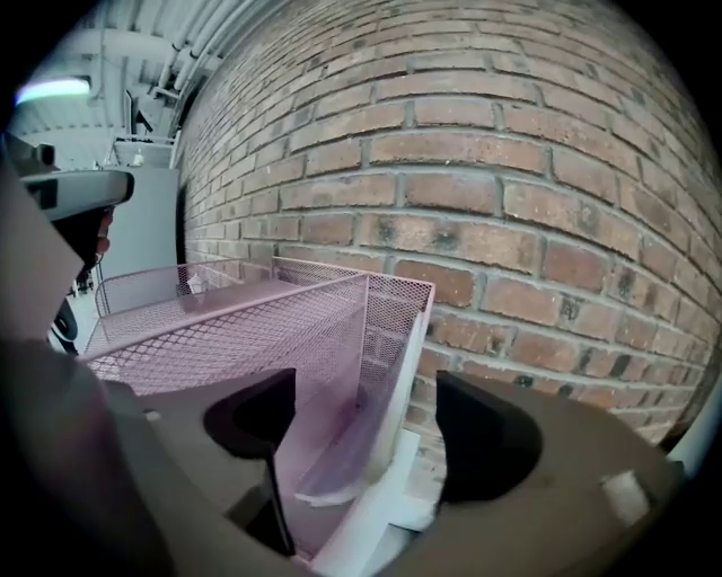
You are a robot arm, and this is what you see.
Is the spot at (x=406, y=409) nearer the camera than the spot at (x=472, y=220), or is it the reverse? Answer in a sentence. The closer one is the spot at (x=472, y=220).
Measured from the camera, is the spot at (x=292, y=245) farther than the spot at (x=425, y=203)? Yes
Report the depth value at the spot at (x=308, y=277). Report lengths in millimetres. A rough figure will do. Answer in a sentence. The camera is 306 mm from the spot at (x=308, y=277).
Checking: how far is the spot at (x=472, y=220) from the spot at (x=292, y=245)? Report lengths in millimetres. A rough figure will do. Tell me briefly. Straight line: 298 mm.
